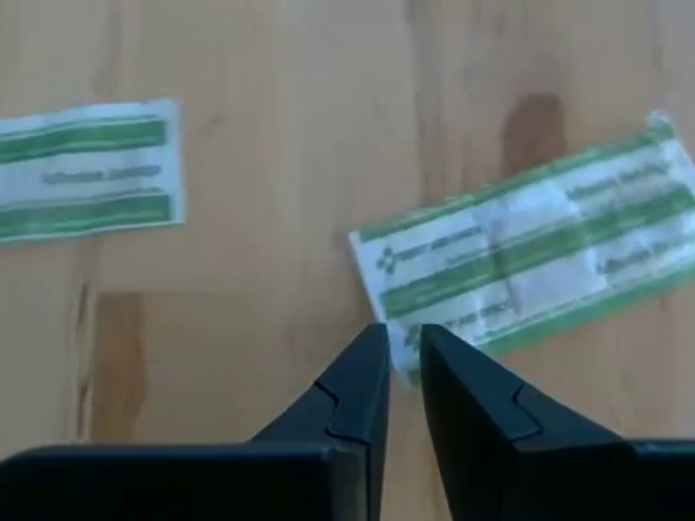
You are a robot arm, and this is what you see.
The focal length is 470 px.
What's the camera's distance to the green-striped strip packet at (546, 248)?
Approximately 0.119 m.

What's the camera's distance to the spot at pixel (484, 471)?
Approximately 0.064 m.

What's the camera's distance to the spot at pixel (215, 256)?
Approximately 0.124 m.

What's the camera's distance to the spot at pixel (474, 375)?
Approximately 0.076 m.

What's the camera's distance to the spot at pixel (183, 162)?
Approximately 0.127 m.

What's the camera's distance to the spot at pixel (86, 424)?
Approximately 0.121 m.

